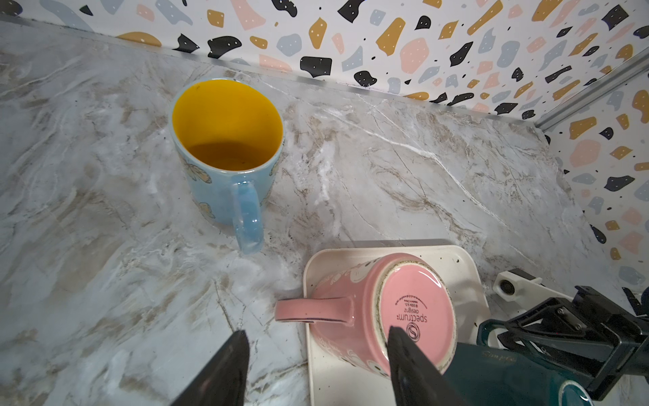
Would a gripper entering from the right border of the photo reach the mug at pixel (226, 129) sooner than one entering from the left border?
no
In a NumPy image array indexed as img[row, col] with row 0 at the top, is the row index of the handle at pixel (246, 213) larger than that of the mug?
yes
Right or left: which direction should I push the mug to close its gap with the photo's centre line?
right
